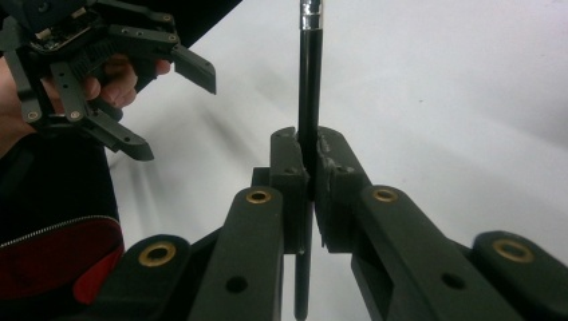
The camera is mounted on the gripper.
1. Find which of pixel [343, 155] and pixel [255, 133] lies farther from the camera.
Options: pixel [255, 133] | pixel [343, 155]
pixel [255, 133]
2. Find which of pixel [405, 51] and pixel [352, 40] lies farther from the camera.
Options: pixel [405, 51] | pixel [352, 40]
pixel [352, 40]
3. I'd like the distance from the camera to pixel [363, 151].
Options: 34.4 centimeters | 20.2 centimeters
20.2 centimeters
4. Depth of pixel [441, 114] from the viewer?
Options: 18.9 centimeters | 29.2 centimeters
18.9 centimeters
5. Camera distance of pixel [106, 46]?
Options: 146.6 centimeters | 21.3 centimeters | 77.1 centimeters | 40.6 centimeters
21.3 centimeters
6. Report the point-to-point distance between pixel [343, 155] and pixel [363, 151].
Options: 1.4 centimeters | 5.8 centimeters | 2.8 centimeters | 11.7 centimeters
11.7 centimeters
